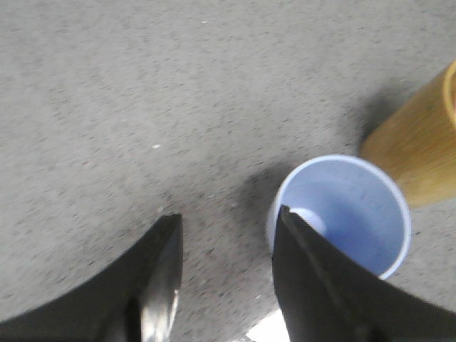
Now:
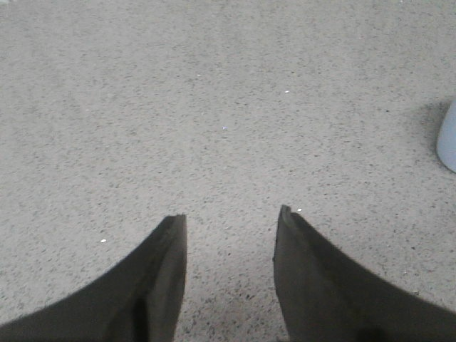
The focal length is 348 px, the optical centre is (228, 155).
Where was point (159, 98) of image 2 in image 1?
out of view
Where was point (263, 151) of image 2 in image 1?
hidden
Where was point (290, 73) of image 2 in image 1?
[80, 164]
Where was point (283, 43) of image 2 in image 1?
[63, 115]
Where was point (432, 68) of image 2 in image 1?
[250, 121]
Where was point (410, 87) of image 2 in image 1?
[229, 154]
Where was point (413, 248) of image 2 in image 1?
out of view
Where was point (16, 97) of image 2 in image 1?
out of view
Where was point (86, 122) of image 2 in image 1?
out of view
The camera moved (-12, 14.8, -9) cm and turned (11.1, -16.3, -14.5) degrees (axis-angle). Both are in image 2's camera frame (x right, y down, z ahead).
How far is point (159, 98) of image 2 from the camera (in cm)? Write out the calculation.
Match in image 1: out of view, so can't triangulate
Estimated depth ≈ 42.0 cm
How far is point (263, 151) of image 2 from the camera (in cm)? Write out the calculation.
Match in image 1: hidden, so can't triangulate
Estimated depth ≈ 37.0 cm
